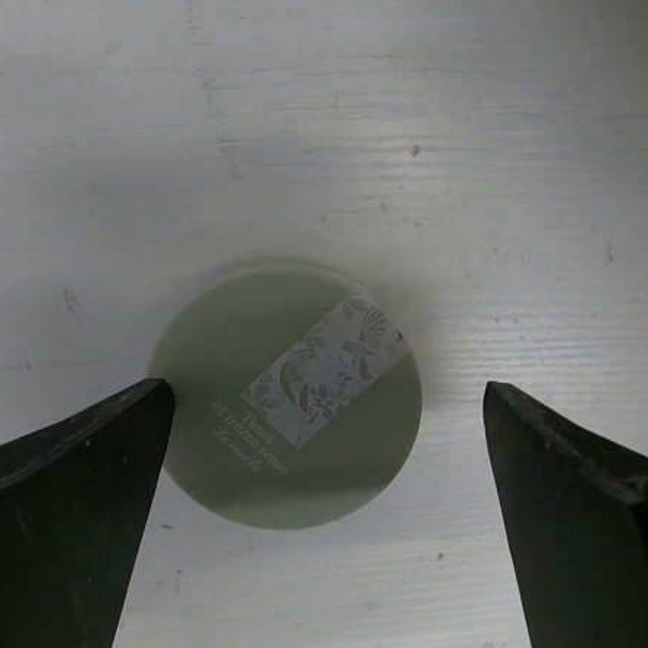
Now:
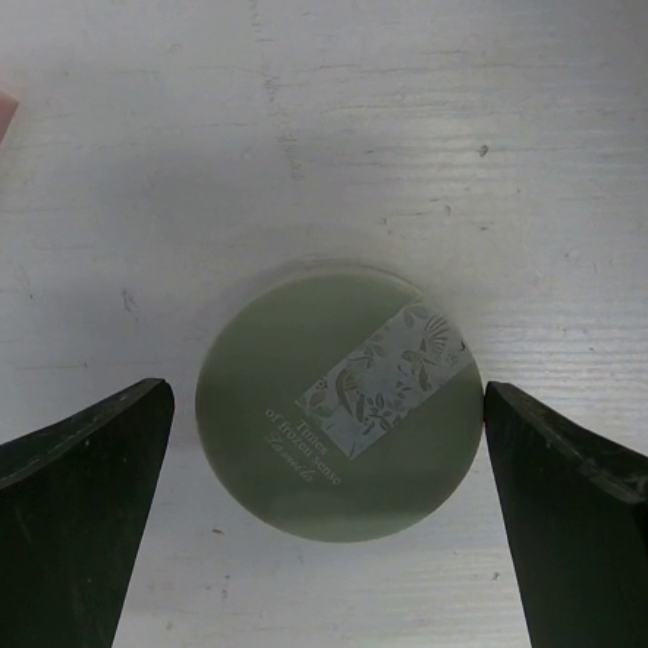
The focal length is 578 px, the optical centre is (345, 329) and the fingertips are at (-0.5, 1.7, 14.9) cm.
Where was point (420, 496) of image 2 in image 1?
[363, 482]
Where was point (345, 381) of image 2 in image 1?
[288, 373]
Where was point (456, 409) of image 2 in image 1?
[397, 397]
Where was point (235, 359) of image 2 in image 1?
[181, 356]
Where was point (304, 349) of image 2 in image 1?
[248, 343]
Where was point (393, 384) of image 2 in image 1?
[335, 375]
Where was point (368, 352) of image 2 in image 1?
[310, 344]
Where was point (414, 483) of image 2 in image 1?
[357, 469]
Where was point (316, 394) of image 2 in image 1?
[261, 386]
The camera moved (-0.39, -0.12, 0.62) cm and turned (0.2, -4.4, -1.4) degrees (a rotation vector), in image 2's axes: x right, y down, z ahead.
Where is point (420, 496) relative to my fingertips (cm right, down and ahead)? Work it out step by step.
In image 1: (363, 482)
Lens distortion: small
Corrected for the turn = (363, 482) rotated by (-0.2, 4.4, 1.4) degrees = (404, 486)
Disparity in x = 404 − 420 = -16 px
Pixels from centre = 404 − 345 = 59 px
Depth = (focal length × move right − pixels from centre × move ahead) ÷ disparity = (578 × (-0.39) − 59 × 0.62) ÷ (-16) = (-225.42 − 36.58) ÷ (-16) = -262 ÷ (-16) = 16.4 cm
Right of the camera = (x − centre x) × depth ÷ focal length = (420 − 345) × 16.4 ÷ 578 = 2.1 cm
Down from the camera = (y − centre y) × depth ÷ focal length = (496 − 329) × 16.4 ÷ 578 = 4.7 cm
From the fingertips = (right, down, depth) − fingertips = (2.1, 4.7, 16.4) − (-0.5, 1.7, 14.9) = (2.6, 3.0, 1.5) cm
Between the fingers? no
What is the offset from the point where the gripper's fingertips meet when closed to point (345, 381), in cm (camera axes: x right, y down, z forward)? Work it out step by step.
In image 1: (288, 373)
Lens distortion: small
Corrected for the turn = (288, 373) rotated by (-0.2, 4.4, 1.4) degrees = (331, 374)
Disparity in x = 331 − 345 = -14 px
Pixels from centre = 331 − 345 = -14 px
Depth = (focal length × move right − pixels from centre × move ahead) ÷ disparity = (578 × (-0.39) − (-14) × 0.62) ÷ (-14) = (-225.42 − (-8.68)) ÷ (-14) = -216.74 ÷ (-14) = 15.5 cm
Right of the camera = (x − centre x) × depth ÷ focal length = (345 − 345) × 15.5 ÷ 578 = 0.0 cm
Down from the camera = (y − centre y) × depth ÷ focal length = (381 − 329) × 15.5 ÷ 578 = 1.4 cm
From the fingertips = (right, down, depth) − fingertips = (0.0, 1.4, 15.5) − (-0.5, 1.7, 14.9) = (0.5, -0.3, 0.6) cm
Between the fingers? maybe
